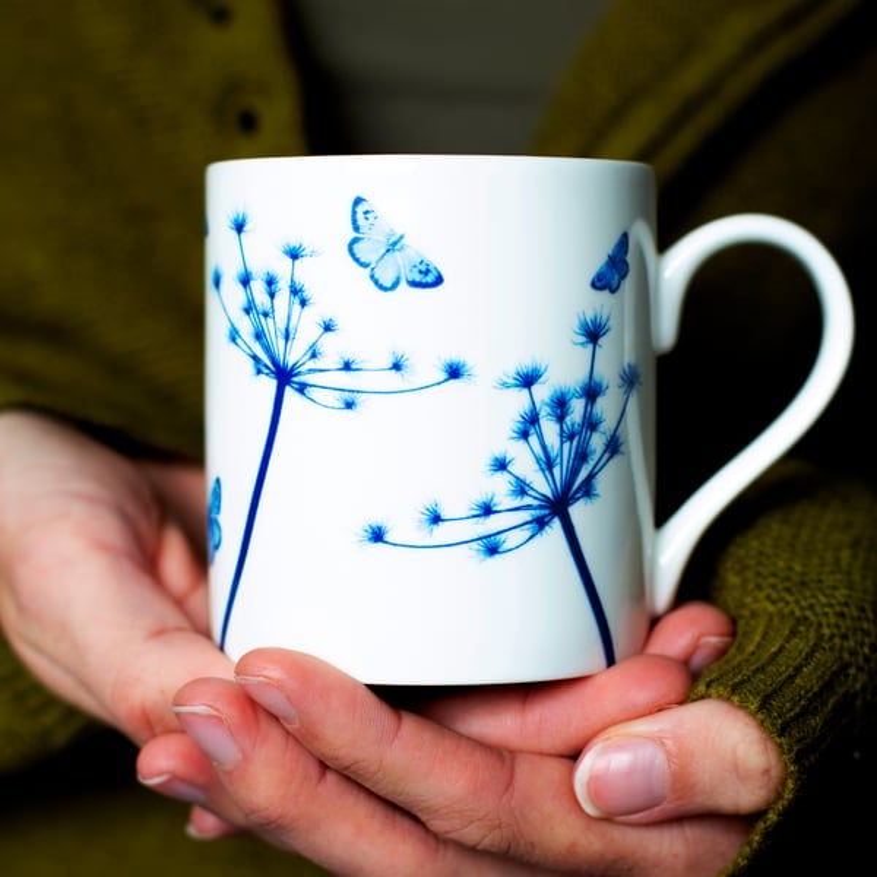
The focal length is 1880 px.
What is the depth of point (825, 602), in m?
0.369
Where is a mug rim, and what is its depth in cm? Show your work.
Pixel: (430, 157)
Endpoints: (211, 161), (649, 165)
Size in the image = sqrt((649 - 211)^2 + (165 - 161)^2) = 438 px
Real size ≈ 7.5 cm
Depth = focal length * real size / size in the image = 1880 * 7.5 / 438 = 32.2 cm
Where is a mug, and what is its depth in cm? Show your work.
Pixel: (456, 409)
Endpoints: (211, 515), (829, 256)
Size in the image = sqrt((829 - 211)^2 + (515 - 256)^2) = 670 px
Real size ≈ 11.9 cm
Depth = focal length * real size / size in the image = 1880 * 11.9 / 670 = 33.4 cm
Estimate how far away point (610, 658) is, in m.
0.355
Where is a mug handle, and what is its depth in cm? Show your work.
Pixel: (795, 409)
Endpoints: (664, 611), (784, 219)
Size in the image = sqrt((784 - 664)^2 + (611 - 219)^2) = 410 px
Real size ≈ 7.9 cm
Depth = focal length * real size / size in the image = 1880 * 7.9 / 410 = 36.2 cm
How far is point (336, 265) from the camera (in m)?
0.325
